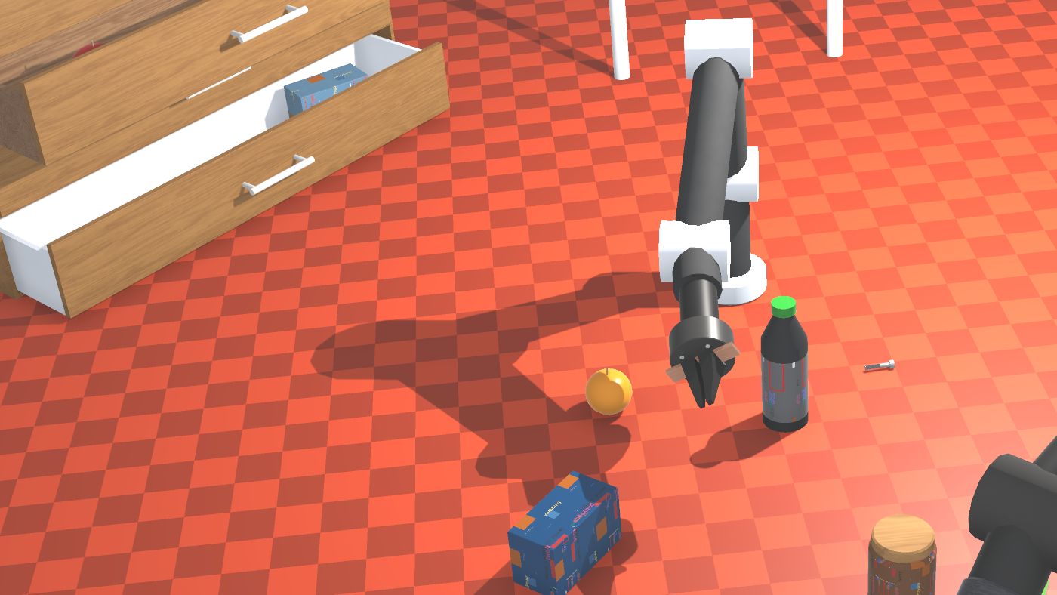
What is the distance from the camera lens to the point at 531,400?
2.319m

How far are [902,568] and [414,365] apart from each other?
32.53 inches

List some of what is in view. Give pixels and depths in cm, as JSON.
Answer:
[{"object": "bolt", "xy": [888, 364], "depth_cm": 230.1}, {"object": "bottle", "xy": [784, 369], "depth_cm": 215.9}]

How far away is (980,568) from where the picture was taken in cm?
135.1

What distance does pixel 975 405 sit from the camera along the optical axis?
7.290 ft

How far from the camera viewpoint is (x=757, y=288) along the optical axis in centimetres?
246.4

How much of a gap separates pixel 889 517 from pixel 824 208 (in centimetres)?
89.3

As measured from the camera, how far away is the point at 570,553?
6.488ft

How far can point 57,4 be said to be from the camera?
2445 mm

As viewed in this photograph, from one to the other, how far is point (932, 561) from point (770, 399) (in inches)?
16.12

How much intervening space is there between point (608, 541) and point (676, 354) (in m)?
0.233

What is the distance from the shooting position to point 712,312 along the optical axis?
6.753 ft

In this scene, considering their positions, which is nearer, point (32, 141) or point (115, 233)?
point (32, 141)

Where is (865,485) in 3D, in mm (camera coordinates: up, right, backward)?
(-226, 405, -2109)

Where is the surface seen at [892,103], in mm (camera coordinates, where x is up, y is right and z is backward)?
(324, 610, -2943)

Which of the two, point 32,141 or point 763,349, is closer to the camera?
point 763,349

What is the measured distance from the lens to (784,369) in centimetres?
216.0
